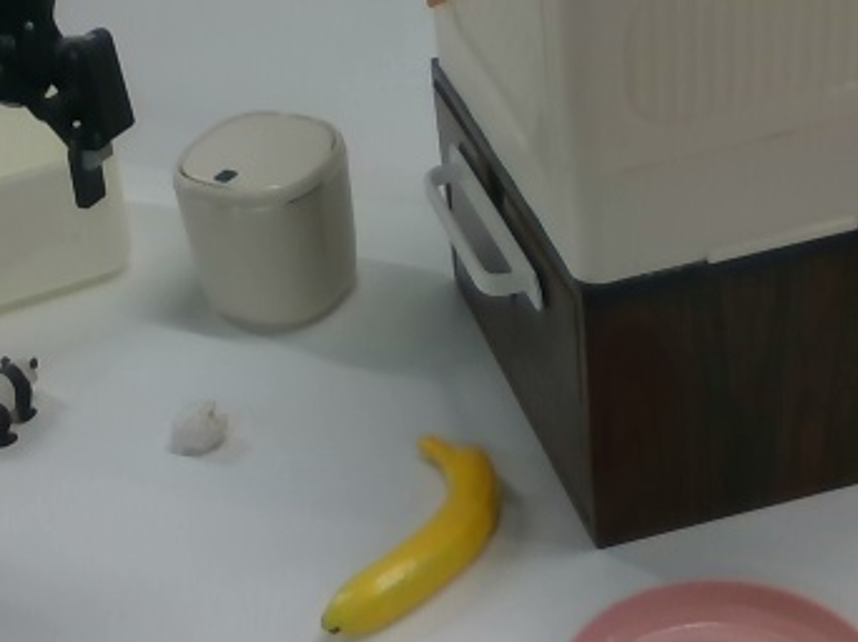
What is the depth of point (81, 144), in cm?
85.2
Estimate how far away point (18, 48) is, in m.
0.84
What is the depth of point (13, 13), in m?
0.82
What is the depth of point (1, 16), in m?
0.82
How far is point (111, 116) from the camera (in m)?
0.85
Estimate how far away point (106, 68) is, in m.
0.84
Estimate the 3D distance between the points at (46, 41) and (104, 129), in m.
0.06
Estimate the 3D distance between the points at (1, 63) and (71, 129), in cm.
5.2
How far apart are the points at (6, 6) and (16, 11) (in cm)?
0.6
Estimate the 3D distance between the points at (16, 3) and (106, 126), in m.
0.08
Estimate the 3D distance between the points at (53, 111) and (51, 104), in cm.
0.5
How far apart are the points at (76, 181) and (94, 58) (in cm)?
7.7
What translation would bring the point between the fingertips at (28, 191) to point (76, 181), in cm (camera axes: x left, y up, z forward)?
-3.5, 0.4, -3.7
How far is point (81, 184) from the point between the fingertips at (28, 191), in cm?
5.3
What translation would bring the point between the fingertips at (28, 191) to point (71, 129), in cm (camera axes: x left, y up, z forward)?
-3.5, 3.2, -5.5
